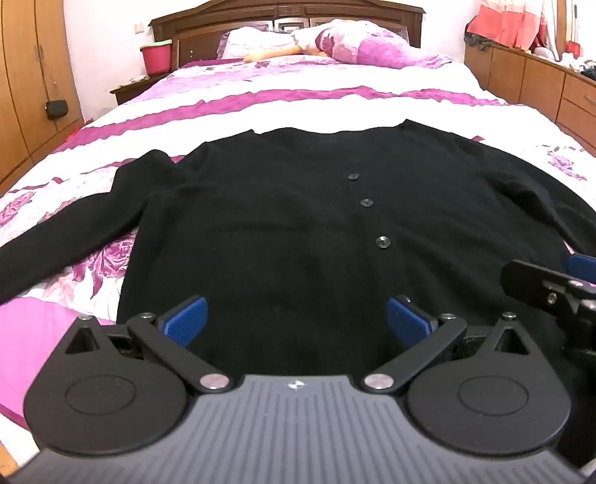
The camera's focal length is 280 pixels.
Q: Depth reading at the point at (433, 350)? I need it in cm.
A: Roughly 7.0 centimeters
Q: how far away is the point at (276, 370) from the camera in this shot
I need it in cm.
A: Roughly 15.3 centimeters
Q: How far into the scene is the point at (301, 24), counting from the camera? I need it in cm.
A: Roughly 163.0 centimeters
